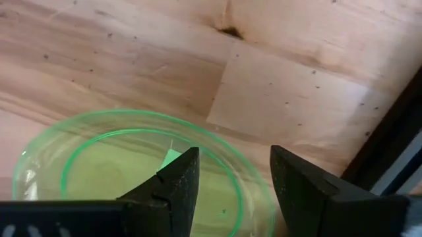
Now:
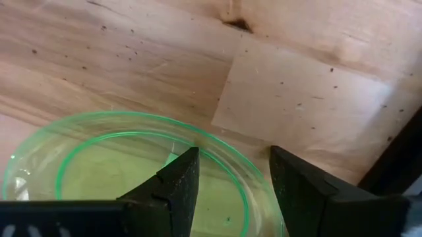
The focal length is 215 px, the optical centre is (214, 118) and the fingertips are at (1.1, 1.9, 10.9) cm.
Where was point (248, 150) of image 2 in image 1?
[241, 146]
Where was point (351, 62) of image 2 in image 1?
[331, 66]
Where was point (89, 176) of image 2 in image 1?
[93, 172]
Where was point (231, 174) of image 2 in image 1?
[226, 168]
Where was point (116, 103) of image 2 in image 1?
[120, 103]
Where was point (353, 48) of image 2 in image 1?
[331, 53]
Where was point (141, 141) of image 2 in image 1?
[142, 138]
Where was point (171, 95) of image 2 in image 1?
[170, 95]
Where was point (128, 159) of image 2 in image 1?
[131, 156]
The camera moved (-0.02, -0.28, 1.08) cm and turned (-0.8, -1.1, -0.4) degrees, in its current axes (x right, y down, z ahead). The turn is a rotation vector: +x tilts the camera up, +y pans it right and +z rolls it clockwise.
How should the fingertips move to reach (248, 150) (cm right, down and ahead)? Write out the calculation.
Same point in image 1: (241, 146)
Lens distortion: small
Corrected for the turn = (241, 146) rotated by (0.8, 1.1, 0.4) degrees = (245, 143)
Shift in y = 143 - 150 = -7 px, too small to triangulate
Estimated depth ≈ 11.5 cm
Right of the camera = (x - centre x) * depth / focal length = (248 - 214) * 11.5 / 215 = 1.8 cm
Down from the camera = (y - centre y) * depth / focal length = (150 - 118) * 11.5 / 215 = 1.7 cm
From the fingertips = (right, down, depth) - fingertips = (1.8, 1.7, 11.5) - (1.1, 1.9, 10.9) = (0.7, -0.2, 0.6) cm
Would the fingertips close on that exact spot? maybe
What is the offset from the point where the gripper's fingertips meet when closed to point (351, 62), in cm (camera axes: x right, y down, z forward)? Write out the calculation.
Same point in image 1: (331, 66)
Lens distortion: small
Corrected for the turn = (331, 66) rotated by (0.8, 1.1, 0.4) degrees = (337, 63)
Shift in x = 337 - 351 = -14 px
Pixels from centre = 337 - 214 = 123 px
Depth = (focal length * move right - pixels from centre * move ahead) / shift = (215 * (-0.02) - 123 * 1.08) / (-14) = (-4.3 - 132.84) / (-14) = -137.14 / (-14) = 9.8 cm
Right of the camera = (x - centre x) * depth / focal length = (351 - 214) * 9.8 / 215 = 6.2 cm
Down from the camera = (y - centre y) * depth / focal length = (62 - 118) * 9.8 / 215 = -2.6 cm
From the fingertips = (right, down, depth) - fingertips = (6.2, -2.6, 9.8) - (1.1, 1.9, 10.9) = (5.1, -4.5, -1.1) cm
Would the fingertips close on that exact spot? no
